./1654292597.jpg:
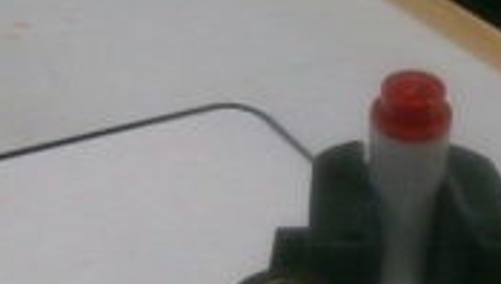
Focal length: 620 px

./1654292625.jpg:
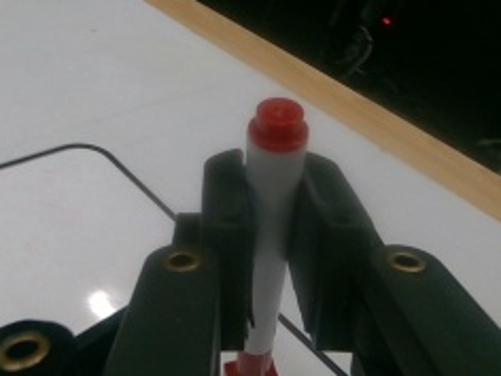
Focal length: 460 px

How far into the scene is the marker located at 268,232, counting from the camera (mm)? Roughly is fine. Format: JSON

{"value_mm": 95}

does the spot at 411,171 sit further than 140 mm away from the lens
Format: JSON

{"value": true}

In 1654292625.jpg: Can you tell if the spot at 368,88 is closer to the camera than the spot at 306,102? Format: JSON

{"value": false}

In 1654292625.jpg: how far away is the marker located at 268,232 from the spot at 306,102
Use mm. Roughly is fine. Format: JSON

{"value_mm": 275}

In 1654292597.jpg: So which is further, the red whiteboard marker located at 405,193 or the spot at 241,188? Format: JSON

{"value": "spot at 241,188"}

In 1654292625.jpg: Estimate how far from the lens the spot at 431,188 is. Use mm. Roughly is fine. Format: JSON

{"value_mm": 305}

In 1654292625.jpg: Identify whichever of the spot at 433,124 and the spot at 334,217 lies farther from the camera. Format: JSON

{"value": "spot at 433,124"}

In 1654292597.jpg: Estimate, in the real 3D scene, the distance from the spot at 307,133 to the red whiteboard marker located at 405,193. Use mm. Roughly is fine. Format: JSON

{"value_mm": 199}

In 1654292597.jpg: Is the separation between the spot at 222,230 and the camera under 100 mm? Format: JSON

{"value": false}

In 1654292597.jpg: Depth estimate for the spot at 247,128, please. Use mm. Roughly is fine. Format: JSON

{"value_mm": 278}

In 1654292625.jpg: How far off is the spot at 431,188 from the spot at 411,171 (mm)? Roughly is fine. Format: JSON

{"value_mm": 19}

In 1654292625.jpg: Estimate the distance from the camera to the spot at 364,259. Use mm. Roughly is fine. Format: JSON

{"value_mm": 75}

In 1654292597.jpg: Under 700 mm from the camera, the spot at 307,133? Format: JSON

{"value": true}

